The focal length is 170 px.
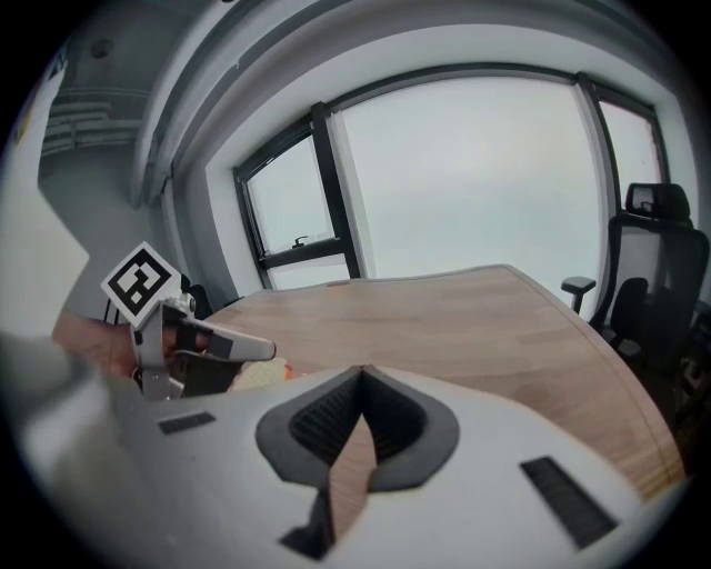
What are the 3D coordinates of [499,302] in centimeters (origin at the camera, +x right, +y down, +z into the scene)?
(31.5, 4.9, 31.1)

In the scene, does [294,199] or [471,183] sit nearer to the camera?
[471,183]

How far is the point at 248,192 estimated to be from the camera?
1.207 m

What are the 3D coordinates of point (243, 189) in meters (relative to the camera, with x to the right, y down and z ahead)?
(-0.990, -0.787, 1.166)

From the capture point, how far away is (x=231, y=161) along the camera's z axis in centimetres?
101.2

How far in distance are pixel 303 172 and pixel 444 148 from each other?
0.895 meters

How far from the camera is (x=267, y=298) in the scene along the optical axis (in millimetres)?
813

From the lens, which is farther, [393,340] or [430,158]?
[430,158]

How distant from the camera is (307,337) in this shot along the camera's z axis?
0.377m

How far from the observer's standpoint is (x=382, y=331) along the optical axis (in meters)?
0.336

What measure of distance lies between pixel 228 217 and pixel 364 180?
3.692ft

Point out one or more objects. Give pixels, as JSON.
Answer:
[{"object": "black office chair", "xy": [649, 277]}]

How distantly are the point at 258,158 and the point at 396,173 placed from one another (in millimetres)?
1084

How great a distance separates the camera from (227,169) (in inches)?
41.99

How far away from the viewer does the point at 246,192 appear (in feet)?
3.894

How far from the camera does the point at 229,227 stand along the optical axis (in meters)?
1.129

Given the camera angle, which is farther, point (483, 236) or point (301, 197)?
point (301, 197)

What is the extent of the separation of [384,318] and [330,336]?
0.432 ft
